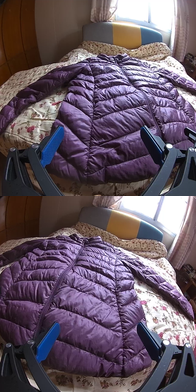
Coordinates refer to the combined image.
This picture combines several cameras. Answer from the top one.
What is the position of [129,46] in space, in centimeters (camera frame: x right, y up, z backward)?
(40.0, 68.1, -103.4)

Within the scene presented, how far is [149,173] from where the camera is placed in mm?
102

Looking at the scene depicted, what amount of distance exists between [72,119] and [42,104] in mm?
177

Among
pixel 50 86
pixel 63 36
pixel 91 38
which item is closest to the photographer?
pixel 50 86

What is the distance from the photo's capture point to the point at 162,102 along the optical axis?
0.24 meters

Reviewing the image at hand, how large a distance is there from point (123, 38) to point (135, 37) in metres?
0.18

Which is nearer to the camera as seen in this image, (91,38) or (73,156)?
(73,156)

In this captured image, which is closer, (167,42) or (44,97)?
(44,97)

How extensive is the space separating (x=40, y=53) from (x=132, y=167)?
2183mm

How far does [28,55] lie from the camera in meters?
1.23

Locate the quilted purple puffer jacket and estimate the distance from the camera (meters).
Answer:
[117, 108], 0.212 meters

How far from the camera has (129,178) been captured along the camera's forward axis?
10.5 cm

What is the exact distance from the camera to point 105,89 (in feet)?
0.88

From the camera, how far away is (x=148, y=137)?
86mm

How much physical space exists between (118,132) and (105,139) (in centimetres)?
2.9

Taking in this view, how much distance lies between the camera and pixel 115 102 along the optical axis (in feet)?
0.74

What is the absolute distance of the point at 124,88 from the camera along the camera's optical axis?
271 millimetres

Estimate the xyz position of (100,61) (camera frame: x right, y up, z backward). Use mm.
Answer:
(12, 190, -461)
